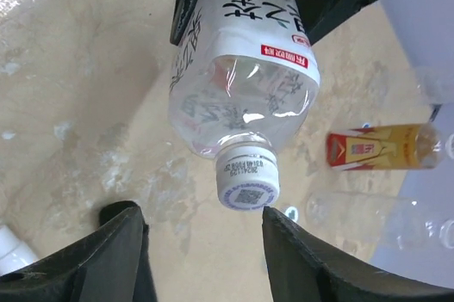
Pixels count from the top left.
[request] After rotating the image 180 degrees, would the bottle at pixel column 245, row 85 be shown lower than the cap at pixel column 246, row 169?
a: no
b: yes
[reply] b: yes
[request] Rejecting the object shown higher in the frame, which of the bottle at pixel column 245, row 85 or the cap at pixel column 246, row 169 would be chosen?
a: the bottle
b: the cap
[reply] b: the cap
